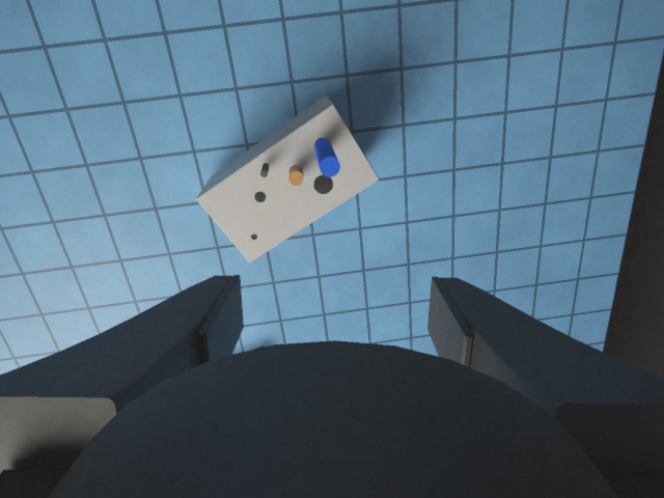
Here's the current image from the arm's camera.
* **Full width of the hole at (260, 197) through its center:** 0.3 in
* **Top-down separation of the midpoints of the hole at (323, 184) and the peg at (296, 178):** 0.8 in
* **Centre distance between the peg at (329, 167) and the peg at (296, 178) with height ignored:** 1.0 in
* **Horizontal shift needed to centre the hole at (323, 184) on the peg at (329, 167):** 1.1 in
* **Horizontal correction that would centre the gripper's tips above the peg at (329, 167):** 0.4 in
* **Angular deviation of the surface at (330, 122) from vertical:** 90°
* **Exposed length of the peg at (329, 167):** 2.4 in
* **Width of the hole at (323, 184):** 0.5 in
